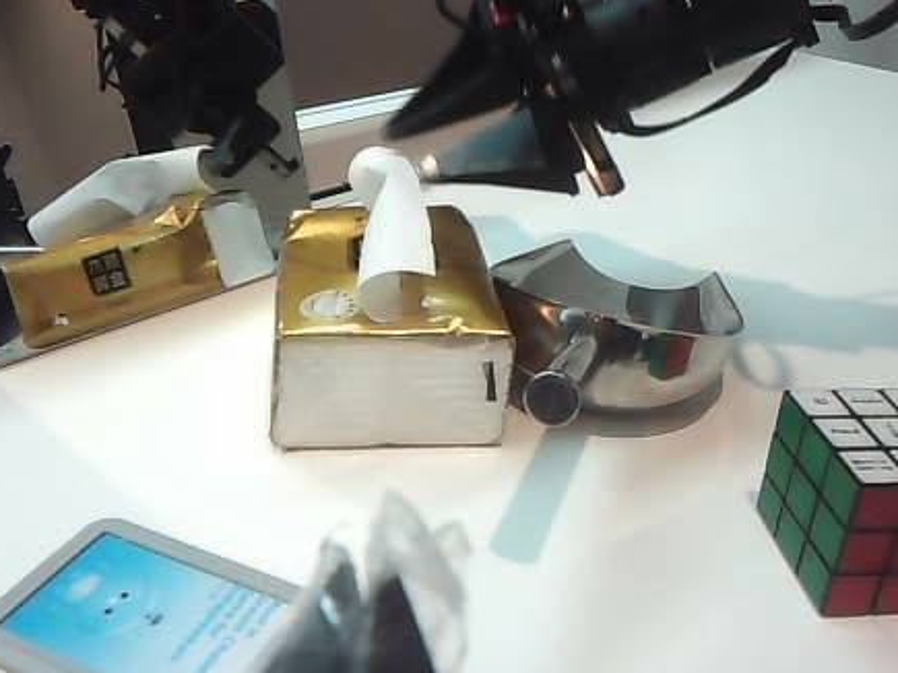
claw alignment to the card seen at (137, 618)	10 cm left, 18 cm down.
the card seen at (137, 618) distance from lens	31 cm.
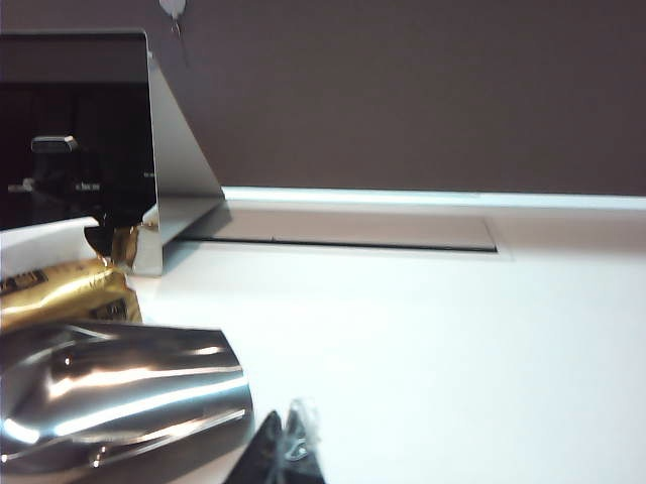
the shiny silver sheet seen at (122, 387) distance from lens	28 cm.
